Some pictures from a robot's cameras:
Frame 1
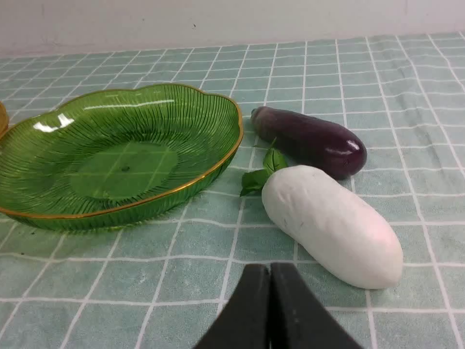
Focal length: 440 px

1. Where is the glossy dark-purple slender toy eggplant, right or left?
right
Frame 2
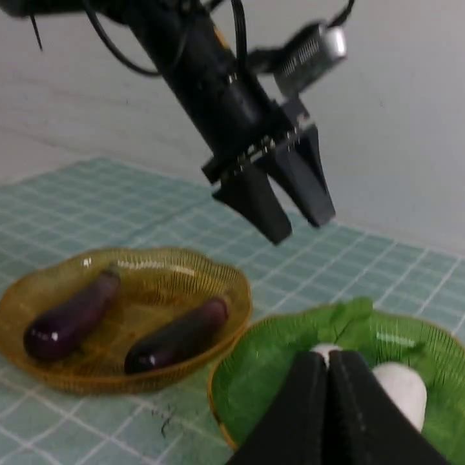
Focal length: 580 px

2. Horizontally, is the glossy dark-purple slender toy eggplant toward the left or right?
left
